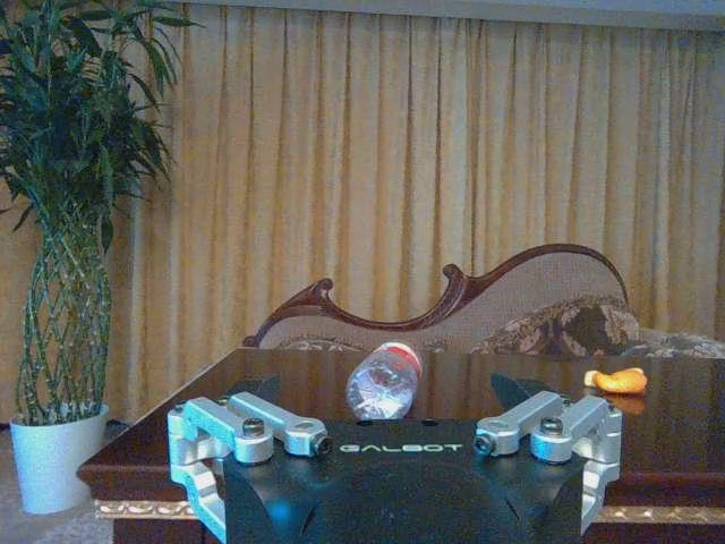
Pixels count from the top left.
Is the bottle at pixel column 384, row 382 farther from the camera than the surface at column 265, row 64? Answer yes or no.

no

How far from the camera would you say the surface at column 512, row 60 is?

8.3 feet, roughly.

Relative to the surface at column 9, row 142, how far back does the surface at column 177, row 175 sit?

The gap is 2.4 feet.

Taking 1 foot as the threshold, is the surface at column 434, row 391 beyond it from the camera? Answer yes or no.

yes

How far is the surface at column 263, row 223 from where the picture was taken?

8.1 feet or so.

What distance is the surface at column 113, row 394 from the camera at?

8.0 feet from the camera.

